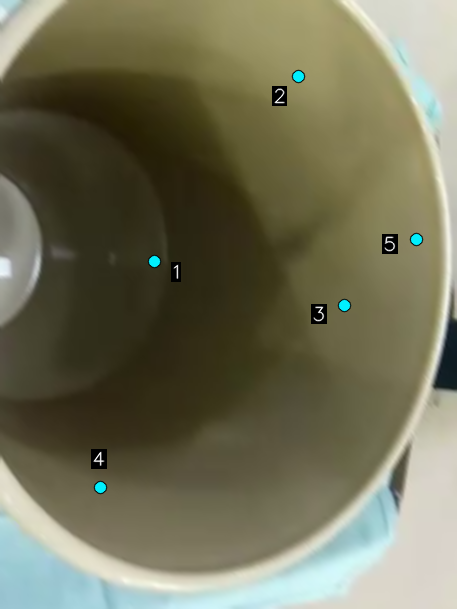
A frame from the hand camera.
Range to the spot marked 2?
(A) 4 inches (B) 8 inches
A
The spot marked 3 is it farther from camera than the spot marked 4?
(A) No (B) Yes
B
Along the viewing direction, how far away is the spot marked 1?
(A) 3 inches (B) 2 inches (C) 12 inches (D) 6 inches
D
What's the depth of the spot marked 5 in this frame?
4 inches
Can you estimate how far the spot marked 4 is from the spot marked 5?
3 inches
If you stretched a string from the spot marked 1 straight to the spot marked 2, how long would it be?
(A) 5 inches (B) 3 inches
B
